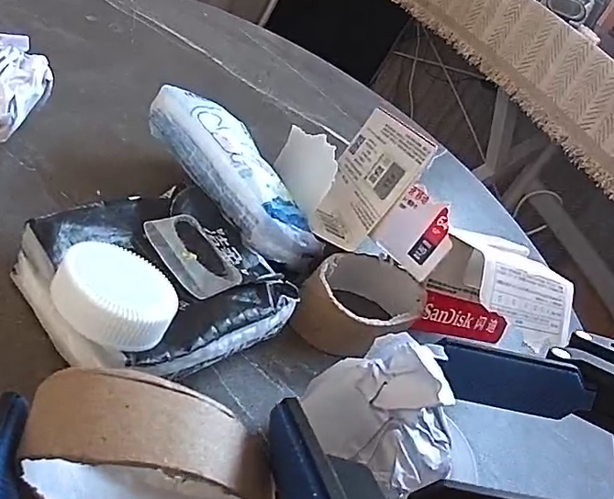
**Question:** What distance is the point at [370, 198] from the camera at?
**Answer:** 22.5 centimetres

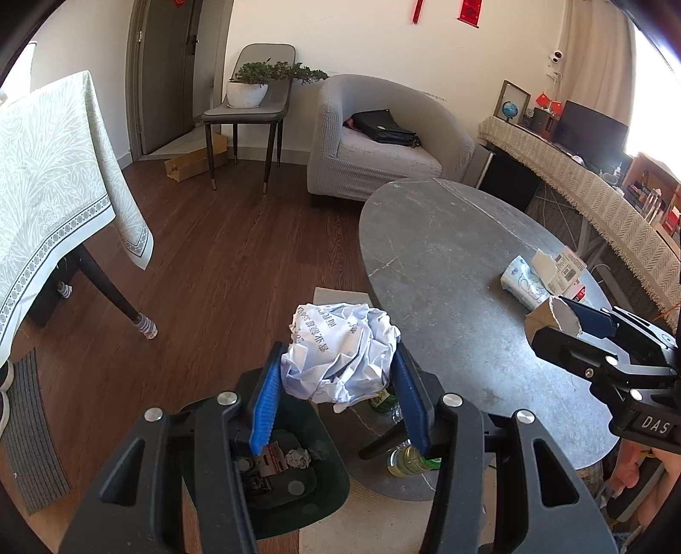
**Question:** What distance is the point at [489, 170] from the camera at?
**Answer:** 131.5 centimetres

